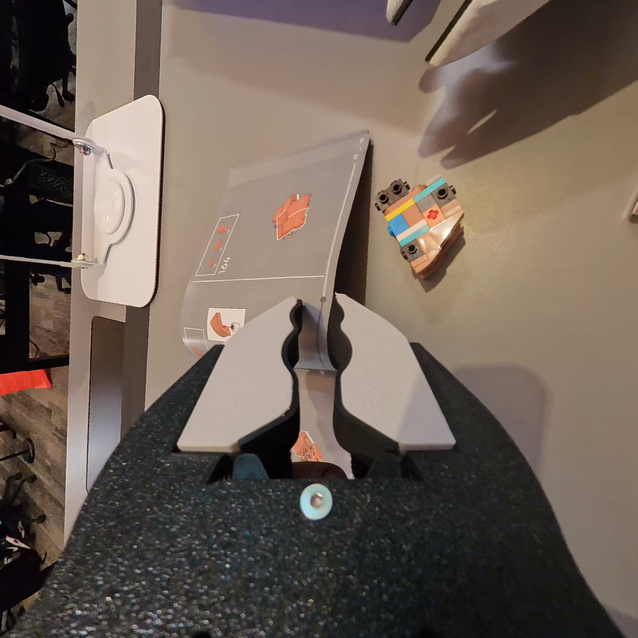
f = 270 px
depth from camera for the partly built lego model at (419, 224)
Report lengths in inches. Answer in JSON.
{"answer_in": 5.3}
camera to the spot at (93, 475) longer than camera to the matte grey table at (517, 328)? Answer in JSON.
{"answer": true}
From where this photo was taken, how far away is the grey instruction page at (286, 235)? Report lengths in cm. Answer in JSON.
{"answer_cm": 16.9}
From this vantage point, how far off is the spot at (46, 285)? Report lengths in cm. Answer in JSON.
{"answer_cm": 240.1}
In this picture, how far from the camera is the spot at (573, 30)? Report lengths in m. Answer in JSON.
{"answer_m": 0.131}
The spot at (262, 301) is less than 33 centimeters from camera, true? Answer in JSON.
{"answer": true}
